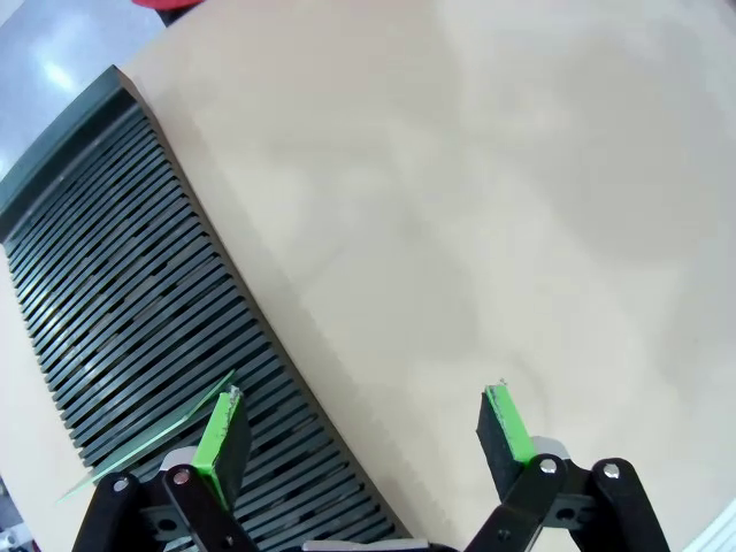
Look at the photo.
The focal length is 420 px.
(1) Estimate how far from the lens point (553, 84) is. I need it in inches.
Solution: 10.0 in.
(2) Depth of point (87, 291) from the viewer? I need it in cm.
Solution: 24.2 cm.
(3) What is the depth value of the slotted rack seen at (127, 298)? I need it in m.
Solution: 0.239 m.
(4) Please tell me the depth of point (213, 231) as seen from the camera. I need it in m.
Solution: 0.260 m.
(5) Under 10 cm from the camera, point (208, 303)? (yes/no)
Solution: No.
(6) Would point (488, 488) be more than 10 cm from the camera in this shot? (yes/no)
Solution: Yes.
